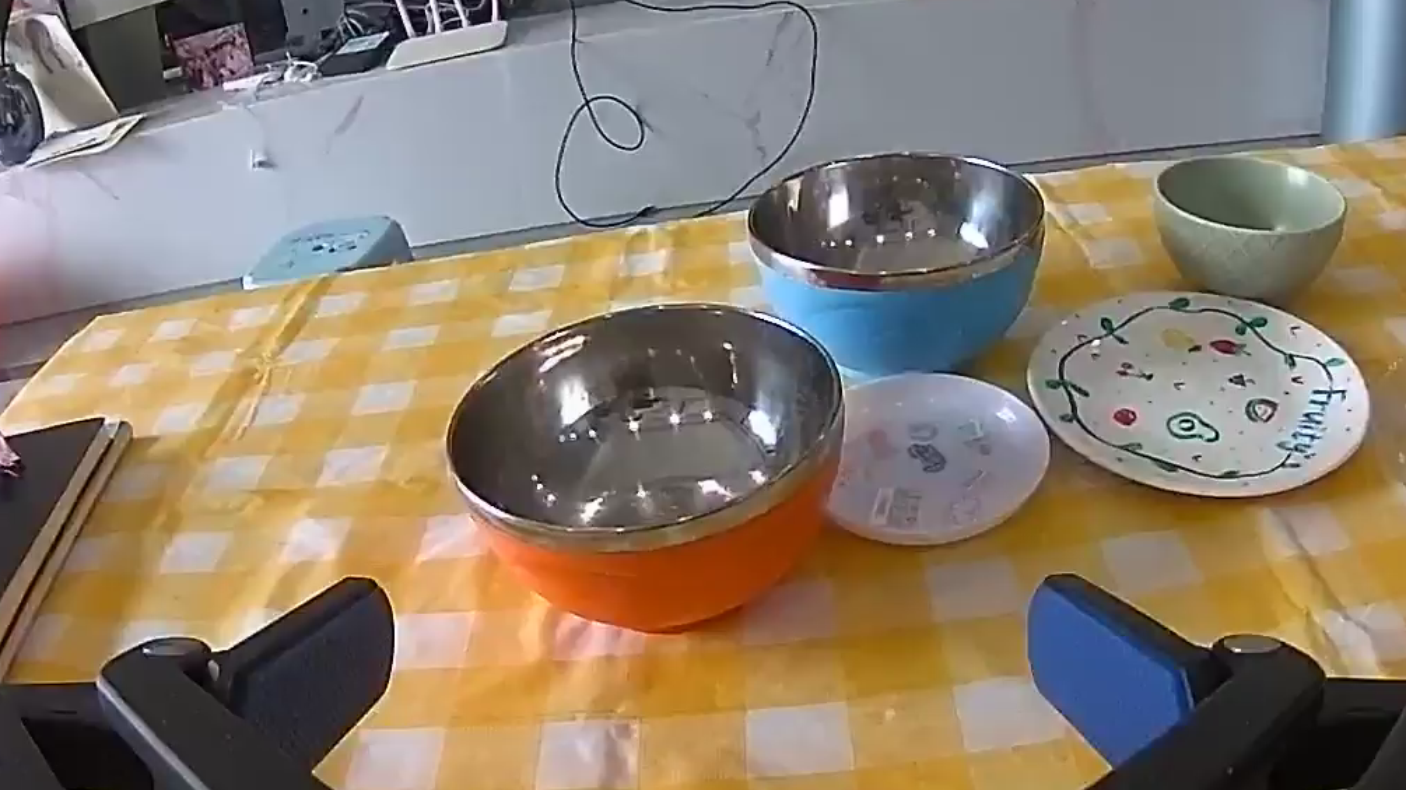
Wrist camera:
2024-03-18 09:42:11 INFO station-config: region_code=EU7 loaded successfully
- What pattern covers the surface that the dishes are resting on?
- The dishes rest on a yellow and white checked covering.
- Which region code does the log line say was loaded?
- EU7
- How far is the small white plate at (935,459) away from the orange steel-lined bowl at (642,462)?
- 11.4 centimetres
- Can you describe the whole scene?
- Several bowls and plates sit together on a table with a checked covering, with two dark gripper jaws reaching in from the bottom. Behind the table is a pale, low wall or cabinet front with a thin black cable hanging down it. Assorted items, including a white device with antennas, sit on top at the upper left.
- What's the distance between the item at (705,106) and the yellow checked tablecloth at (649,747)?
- 136.1 centimetres
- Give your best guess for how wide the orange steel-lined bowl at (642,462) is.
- 11.9 centimetres
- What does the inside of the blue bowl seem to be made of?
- It seems to be made of shiny metal, probably stainless steel.
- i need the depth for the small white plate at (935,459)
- 38.6 centimetres
